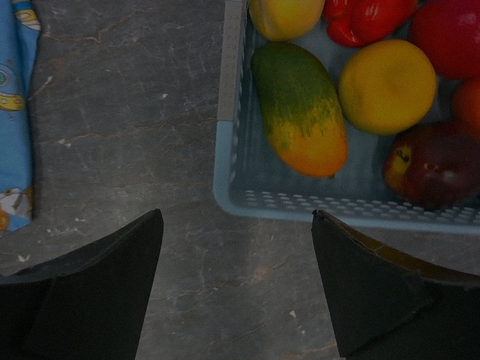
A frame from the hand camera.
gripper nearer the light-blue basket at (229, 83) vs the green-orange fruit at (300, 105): The light-blue basket
